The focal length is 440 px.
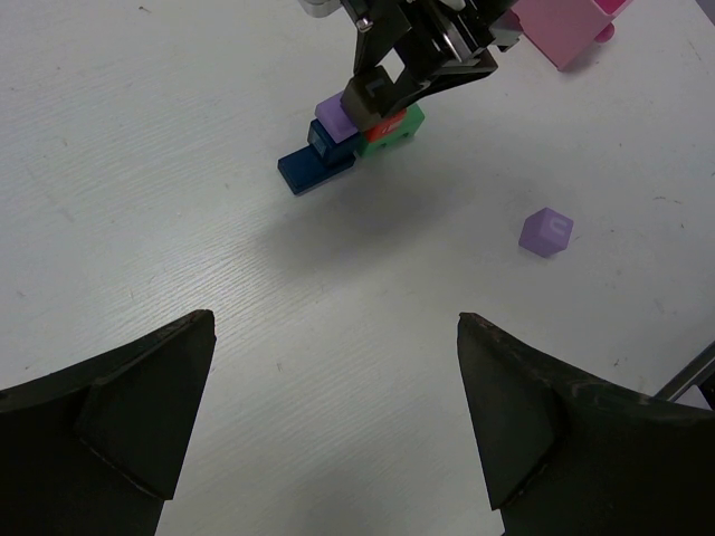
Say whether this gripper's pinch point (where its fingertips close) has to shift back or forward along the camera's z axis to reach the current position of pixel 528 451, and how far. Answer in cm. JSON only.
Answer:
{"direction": "back", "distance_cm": 5.9}

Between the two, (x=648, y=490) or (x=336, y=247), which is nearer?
(x=648, y=490)

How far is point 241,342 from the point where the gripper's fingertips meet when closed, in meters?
0.20

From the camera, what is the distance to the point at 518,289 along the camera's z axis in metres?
0.39

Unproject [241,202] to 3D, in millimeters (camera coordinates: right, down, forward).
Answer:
(-87, -57, 356)

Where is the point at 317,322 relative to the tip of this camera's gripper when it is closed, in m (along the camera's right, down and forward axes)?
(-0.019, 0.023, 0.198)

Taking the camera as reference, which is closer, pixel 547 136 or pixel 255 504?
pixel 255 504

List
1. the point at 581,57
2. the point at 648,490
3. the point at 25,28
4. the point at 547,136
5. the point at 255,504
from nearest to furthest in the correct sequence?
1. the point at 648,490
2. the point at 255,504
3. the point at 25,28
4. the point at 547,136
5. the point at 581,57

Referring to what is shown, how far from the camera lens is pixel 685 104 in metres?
0.49

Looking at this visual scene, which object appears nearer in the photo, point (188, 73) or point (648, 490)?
point (648, 490)

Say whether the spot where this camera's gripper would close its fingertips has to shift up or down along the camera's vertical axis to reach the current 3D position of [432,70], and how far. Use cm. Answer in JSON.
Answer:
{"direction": "up", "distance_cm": 11.0}

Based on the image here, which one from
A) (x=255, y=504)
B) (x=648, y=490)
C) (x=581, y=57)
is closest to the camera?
(x=648, y=490)

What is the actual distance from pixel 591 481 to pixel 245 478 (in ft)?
0.96

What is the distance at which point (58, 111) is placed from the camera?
342 millimetres

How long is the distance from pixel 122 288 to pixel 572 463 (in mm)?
325

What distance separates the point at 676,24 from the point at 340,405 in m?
0.58

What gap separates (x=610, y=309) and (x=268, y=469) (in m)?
0.33

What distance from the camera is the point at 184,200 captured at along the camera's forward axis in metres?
0.35

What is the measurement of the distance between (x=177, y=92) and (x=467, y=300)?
11.95 inches

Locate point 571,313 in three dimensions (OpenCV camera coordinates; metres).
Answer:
(0.202, 0.037, 0.397)

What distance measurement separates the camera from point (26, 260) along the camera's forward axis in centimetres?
31.4

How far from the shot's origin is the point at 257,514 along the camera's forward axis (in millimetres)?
309

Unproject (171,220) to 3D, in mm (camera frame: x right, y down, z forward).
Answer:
(-139, -40, 342)

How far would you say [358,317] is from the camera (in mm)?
355

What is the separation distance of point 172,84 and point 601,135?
0.42m

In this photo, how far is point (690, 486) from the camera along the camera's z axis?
5.2 cm

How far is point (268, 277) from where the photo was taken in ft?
1.14
